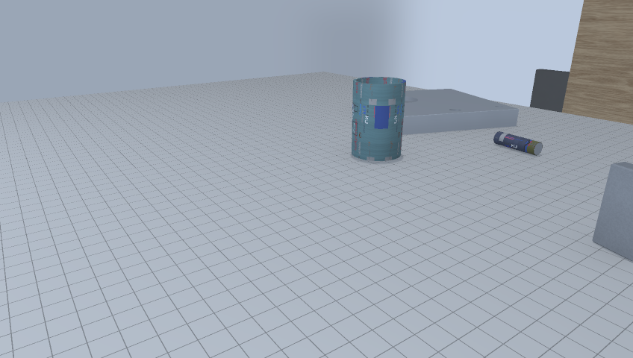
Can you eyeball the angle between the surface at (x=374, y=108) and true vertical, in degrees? Roughly 0°.
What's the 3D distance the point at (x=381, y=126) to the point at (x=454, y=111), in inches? Roughly 6.6 inches.
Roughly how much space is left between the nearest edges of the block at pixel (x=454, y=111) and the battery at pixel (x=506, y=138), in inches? Roughly 2.4 inches.
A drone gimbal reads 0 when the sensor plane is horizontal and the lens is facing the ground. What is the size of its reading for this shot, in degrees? Roughly 69°.
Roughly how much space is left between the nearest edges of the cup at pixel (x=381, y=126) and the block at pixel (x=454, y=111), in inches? Roughly 2.2 inches.
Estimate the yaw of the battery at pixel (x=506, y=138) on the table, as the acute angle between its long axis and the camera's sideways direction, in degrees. Roughly 60°.
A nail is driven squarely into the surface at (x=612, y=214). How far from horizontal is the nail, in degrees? Roughly 0°.
